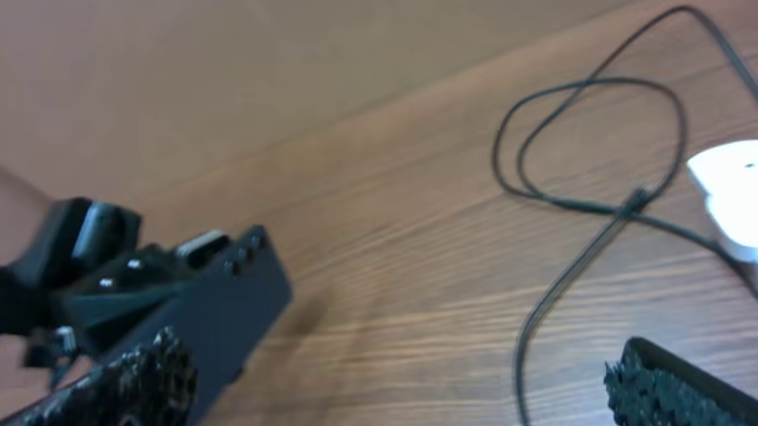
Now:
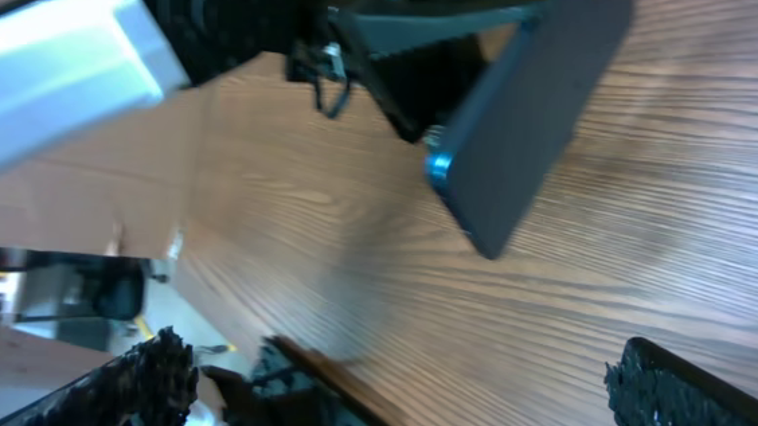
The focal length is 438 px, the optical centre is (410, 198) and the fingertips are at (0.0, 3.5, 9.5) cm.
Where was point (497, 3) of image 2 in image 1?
[166, 282]
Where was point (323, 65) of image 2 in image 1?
[55, 344]
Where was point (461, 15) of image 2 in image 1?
[143, 291]
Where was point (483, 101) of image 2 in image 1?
[138, 332]
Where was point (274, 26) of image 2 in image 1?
[14, 315]
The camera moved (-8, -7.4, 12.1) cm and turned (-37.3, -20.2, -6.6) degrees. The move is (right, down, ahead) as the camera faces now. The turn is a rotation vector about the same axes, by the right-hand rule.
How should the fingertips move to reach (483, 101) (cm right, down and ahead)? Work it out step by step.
Match in image 1: (138, 332)
Lens distortion: small
Corrected for the turn = (138, 332) rotated by (37.3, 20.2, 6.6) degrees = (322, 14)
Disparity in x = 322 - 483 = -161 px
Pixels from centre = 322 - 410 = -88 px
Depth = (focal length * move right - pixels from centre * move ahead) / disparity = (438 * (-8) - (-88) * 12.1) / (-161) = (-3504 - (-1064.8)) / (-161) = -2439.2 / (-161) = 15.2 cm
Right of the camera = (x - centre x) * depth / focal length = (483 - 410) * 15.2 / 438 = 2.5 cm
Down from the camera = (y - centre y) * depth / focal length = (101 - 198) * 15.2 / 438 = -3.4 cm
Offset = (right, down, depth) - fingertips = (2.5, -3.4, 15.2) - (0.0, 3.5, 9.5) = (2.5, -6.9, 5.7) cm
Between the fingers? no
